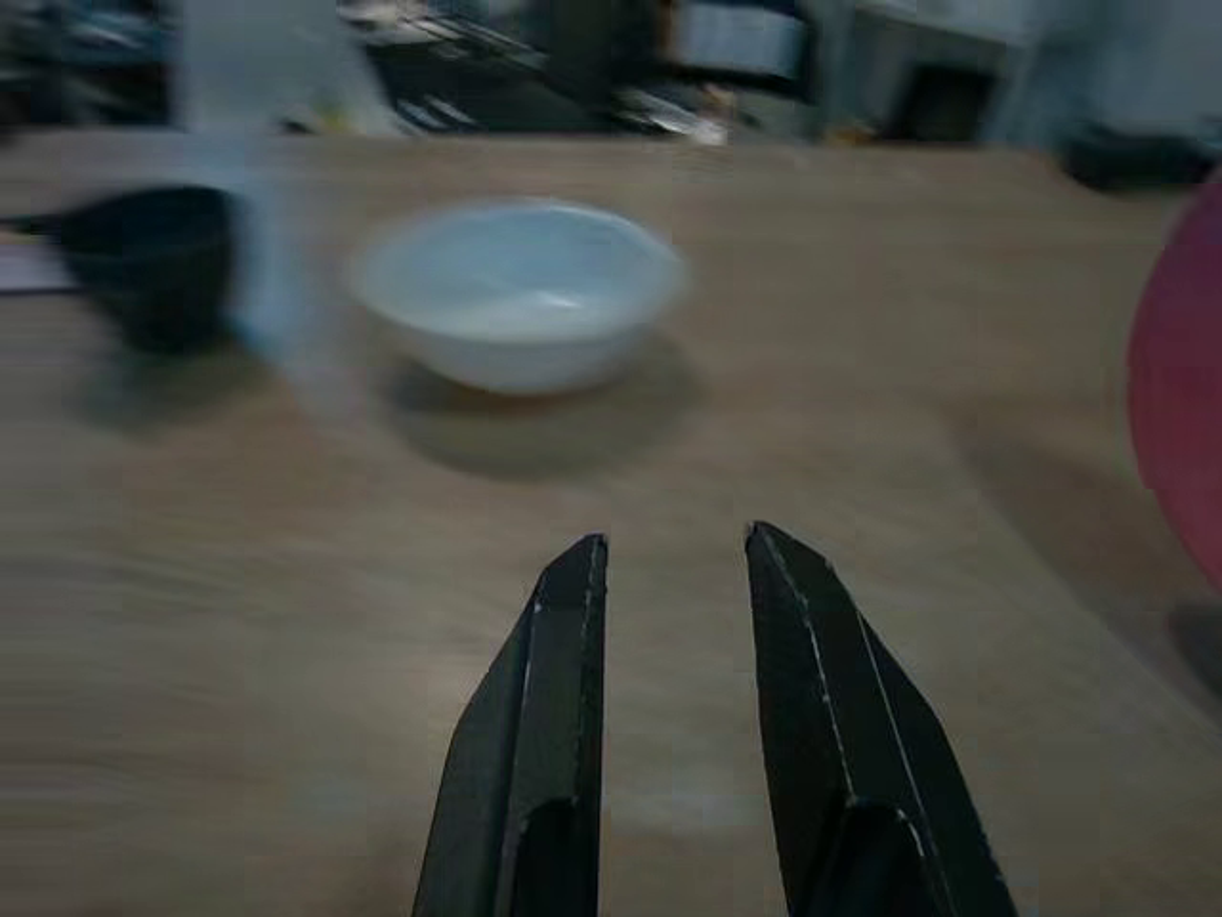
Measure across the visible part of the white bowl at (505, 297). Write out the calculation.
Physical size ≈ 13.1 cm
Opposite edges: (359, 297), (674, 297)
Size in pixels = 674 - 359 = 315 px
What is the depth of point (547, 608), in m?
0.09
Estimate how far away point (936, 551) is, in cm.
27.3
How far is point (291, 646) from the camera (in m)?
0.24
